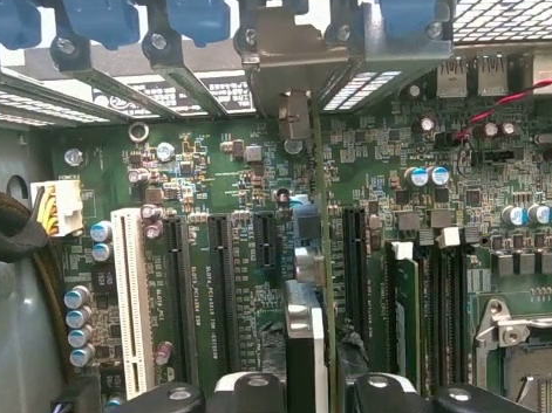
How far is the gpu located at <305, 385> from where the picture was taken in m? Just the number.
0.13
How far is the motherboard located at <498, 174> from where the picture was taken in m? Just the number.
0.21
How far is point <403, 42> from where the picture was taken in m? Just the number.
0.10
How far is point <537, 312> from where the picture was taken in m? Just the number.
0.22
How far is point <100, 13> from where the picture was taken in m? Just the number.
0.09
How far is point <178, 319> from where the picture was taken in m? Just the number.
0.22
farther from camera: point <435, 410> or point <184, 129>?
point <184, 129>
